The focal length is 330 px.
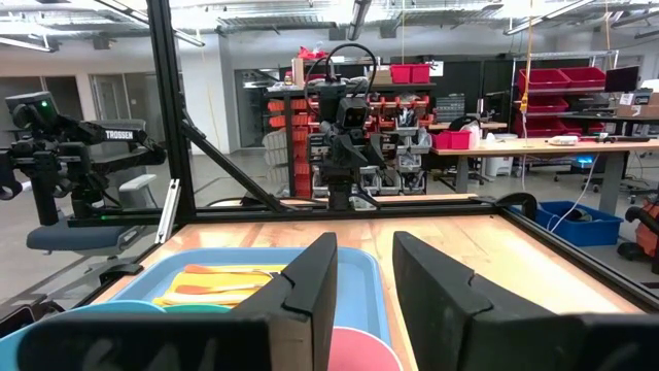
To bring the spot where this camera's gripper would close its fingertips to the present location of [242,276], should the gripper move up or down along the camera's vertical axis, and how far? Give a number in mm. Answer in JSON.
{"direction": "down", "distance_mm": 113}

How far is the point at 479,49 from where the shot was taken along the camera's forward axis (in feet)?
16.009

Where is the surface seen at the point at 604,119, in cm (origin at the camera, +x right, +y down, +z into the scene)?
(277.1, -68.6, 330.9)

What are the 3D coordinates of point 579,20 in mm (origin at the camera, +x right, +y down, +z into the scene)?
(3574, -2399, 4710)

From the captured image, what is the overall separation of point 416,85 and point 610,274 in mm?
1852

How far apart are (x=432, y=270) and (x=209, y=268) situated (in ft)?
1.635

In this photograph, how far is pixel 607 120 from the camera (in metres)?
3.292

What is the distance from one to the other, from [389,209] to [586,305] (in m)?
0.405

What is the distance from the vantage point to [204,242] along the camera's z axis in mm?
645

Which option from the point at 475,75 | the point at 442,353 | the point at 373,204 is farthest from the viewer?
the point at 475,75

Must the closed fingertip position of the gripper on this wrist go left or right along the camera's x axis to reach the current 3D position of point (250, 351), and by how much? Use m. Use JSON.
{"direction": "left", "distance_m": 0.019}

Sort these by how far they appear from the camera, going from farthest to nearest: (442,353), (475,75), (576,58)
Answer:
(576,58)
(475,75)
(442,353)

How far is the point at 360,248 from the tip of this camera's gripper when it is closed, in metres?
0.499

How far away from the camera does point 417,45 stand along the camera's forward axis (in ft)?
16.021

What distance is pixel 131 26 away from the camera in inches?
187.81

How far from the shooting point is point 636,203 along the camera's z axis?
2989 mm

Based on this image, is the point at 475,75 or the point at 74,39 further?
the point at 74,39

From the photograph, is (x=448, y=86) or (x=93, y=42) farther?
(x=93, y=42)

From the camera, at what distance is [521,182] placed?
3711 mm

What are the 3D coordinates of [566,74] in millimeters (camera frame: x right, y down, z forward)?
(2568, -1220, 3562)

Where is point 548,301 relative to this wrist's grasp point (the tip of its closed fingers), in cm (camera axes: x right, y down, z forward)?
(26.9, 12.8, 31.1)

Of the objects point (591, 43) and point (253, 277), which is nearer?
point (253, 277)

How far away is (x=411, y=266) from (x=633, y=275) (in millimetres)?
2637

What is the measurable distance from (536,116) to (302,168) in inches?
105.98

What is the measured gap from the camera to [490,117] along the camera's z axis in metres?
3.711

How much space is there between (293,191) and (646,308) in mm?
2492

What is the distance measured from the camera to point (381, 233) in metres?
0.662
